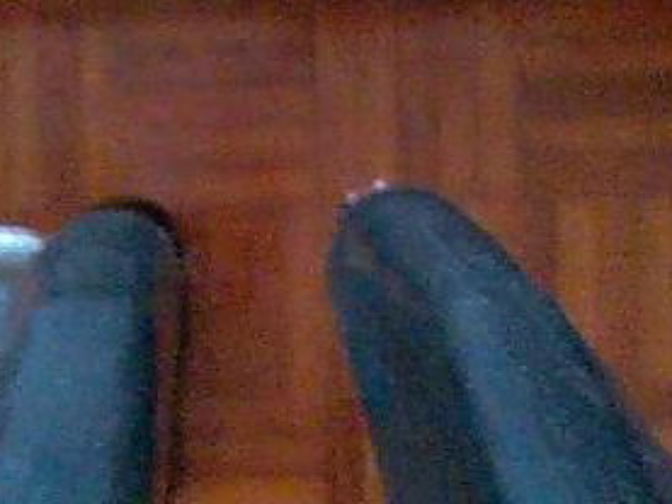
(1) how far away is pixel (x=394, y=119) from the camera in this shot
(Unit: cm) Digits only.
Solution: 64.5
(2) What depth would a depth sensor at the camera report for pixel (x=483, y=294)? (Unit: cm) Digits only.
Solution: 7.3
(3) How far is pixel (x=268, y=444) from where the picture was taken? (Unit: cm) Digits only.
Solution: 67.7
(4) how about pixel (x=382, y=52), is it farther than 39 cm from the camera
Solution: yep
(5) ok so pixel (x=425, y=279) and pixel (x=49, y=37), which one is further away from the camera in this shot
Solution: pixel (x=49, y=37)
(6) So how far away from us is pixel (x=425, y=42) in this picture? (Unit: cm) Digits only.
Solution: 63.7
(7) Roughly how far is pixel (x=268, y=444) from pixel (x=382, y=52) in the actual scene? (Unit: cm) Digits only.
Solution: 27.7
